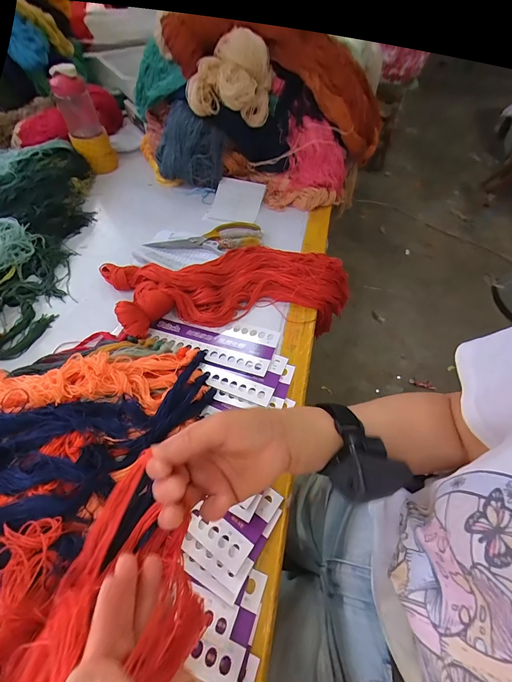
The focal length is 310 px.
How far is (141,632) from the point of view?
203 millimetres

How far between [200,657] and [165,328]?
0.375 meters

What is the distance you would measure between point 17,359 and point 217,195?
1.647 ft

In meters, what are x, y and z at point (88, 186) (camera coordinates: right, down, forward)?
(-0.391, -0.361, 0.735)

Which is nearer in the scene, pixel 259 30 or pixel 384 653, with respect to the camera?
pixel 384 653

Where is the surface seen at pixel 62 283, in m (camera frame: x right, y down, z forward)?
(-0.338, -0.101, 0.550)

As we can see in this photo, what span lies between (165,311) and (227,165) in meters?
0.439

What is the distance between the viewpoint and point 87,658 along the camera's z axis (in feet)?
0.545

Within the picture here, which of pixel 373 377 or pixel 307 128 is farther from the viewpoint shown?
pixel 373 377

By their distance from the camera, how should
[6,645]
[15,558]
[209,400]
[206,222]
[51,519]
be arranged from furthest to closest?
[206,222] > [209,400] > [51,519] > [15,558] > [6,645]

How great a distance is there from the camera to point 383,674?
0.275m

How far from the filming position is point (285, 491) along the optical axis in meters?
0.347

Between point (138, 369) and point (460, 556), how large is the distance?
1.188 feet

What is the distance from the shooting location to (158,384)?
0.406 metres

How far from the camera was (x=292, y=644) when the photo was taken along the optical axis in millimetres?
373

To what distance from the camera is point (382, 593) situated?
0.274 metres

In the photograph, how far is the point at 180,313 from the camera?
492 millimetres

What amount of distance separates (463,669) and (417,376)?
1.164 meters

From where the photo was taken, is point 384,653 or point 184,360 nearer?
point 384,653

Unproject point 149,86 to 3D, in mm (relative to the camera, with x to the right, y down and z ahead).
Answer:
(-241, -575, 713)

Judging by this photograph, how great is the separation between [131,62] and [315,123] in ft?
1.857

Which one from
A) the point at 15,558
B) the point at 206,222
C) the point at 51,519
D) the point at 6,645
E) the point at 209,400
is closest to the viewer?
the point at 6,645

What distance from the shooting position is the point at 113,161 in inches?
31.08
